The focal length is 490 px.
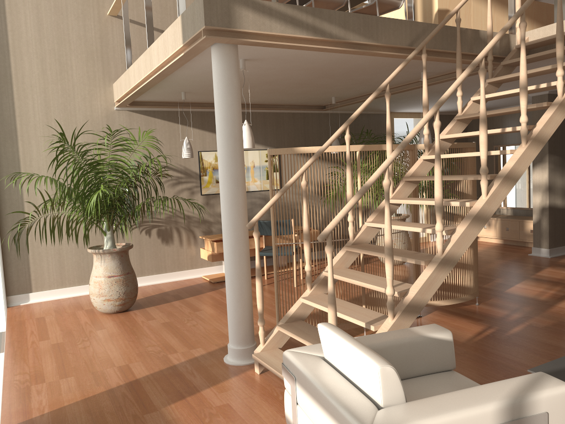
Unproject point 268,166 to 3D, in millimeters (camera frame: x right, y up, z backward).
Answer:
(-110, 370, -3981)

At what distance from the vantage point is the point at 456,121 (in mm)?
4377

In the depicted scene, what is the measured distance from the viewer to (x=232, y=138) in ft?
11.9

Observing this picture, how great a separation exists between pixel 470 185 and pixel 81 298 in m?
4.76

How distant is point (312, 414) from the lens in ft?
6.86

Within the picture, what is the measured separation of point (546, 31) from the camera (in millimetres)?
4637

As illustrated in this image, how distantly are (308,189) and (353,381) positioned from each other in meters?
5.97

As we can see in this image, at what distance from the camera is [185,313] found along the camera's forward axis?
5.23 m

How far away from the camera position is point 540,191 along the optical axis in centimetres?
723

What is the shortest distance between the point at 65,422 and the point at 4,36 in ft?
15.7

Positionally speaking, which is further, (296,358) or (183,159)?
(183,159)

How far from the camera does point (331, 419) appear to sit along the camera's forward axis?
1882 millimetres

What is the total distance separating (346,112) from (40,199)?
4828 millimetres

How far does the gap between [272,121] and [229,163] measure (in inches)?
159

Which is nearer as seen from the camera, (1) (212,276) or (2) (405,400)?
(2) (405,400)

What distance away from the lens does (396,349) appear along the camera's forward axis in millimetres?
2444

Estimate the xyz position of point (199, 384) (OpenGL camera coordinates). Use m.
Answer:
(-0.58, -1.21, -3.43)

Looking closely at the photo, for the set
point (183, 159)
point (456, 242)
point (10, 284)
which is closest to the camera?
point (456, 242)

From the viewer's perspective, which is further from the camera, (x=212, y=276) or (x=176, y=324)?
(x=212, y=276)

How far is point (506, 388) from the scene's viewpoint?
1881 mm

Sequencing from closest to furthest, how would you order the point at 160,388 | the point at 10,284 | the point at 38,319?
the point at 160,388, the point at 38,319, the point at 10,284

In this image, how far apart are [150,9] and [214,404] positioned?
3.66 m

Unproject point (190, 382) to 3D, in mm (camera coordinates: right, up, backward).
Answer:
(-651, -1207, -3469)
